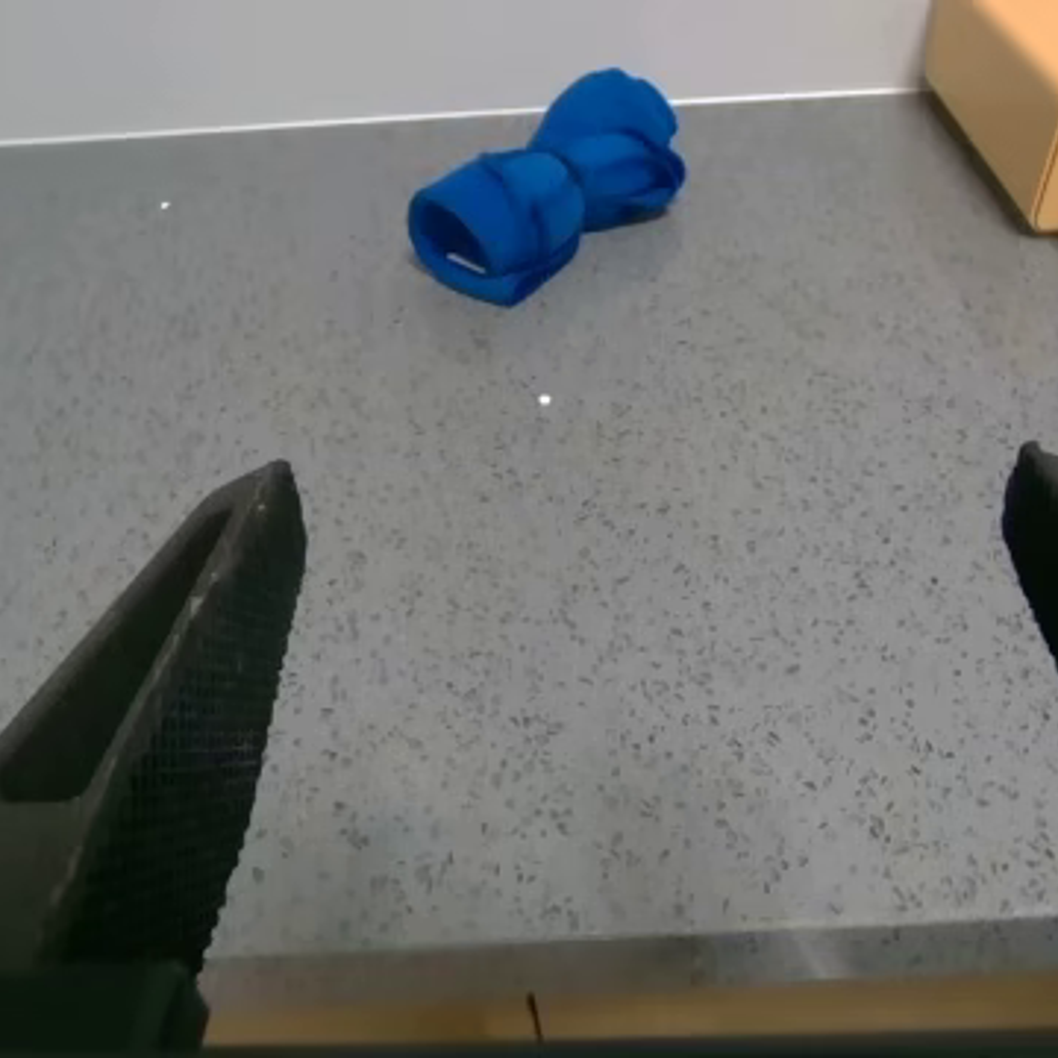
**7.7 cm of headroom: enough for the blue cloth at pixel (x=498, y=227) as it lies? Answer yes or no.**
Yes

